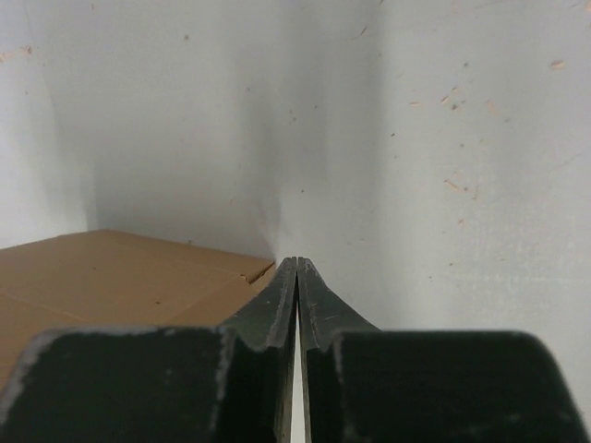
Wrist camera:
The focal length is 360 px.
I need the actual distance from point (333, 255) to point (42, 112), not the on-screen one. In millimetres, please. 325 mm
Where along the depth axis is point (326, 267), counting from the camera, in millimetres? 283 mm
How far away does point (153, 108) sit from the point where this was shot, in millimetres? 321 mm
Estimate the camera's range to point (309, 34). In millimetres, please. 268 mm
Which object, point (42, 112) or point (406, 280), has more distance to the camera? point (42, 112)
